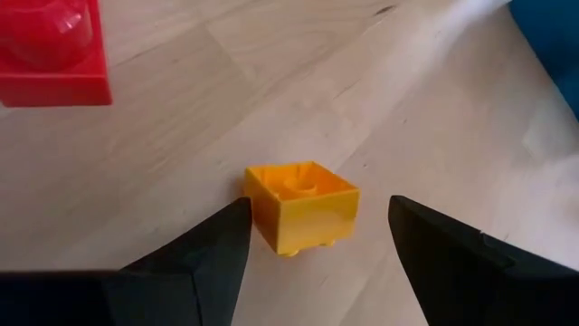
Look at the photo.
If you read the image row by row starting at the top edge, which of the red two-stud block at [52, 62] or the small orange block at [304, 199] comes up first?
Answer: The red two-stud block.
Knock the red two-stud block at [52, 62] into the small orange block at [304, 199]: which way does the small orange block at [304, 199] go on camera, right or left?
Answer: Right.
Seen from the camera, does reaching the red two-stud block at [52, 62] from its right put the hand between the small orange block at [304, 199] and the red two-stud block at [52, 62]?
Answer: Yes.
